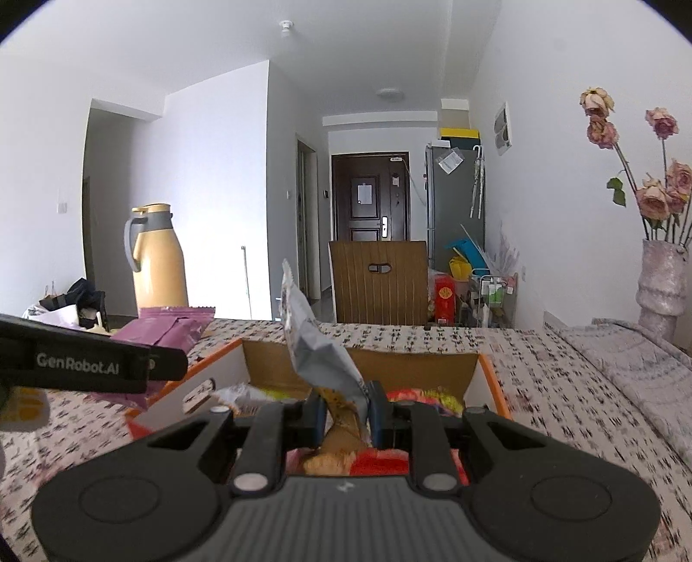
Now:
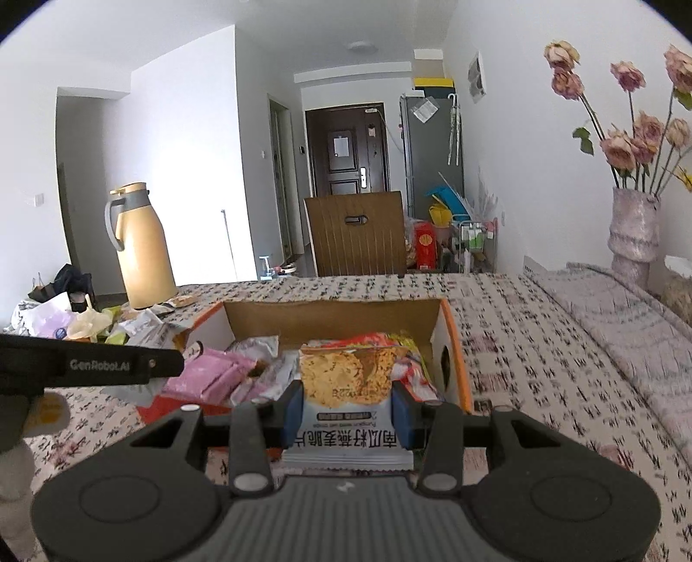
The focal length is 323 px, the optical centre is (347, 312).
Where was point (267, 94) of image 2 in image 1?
[296, 135]
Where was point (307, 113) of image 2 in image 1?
[333, 157]
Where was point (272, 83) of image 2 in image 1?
[301, 123]
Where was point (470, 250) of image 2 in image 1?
[489, 305]
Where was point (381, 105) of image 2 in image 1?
[406, 154]
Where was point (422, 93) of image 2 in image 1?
[447, 144]
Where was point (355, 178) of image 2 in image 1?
[376, 227]
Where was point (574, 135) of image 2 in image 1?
[608, 186]
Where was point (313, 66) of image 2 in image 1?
[342, 110]
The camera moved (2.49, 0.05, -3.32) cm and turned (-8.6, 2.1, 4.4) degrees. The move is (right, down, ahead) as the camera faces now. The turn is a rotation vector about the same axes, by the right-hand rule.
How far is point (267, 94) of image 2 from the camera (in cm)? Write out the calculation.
In image 1: (296, 135)
Lens distortion: too large to triangulate
Depth by eye: about 290.4 cm
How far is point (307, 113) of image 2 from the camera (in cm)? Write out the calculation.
In image 1: (333, 157)
Lens distortion: too large to triangulate
Depth by eye: about 410.9 cm
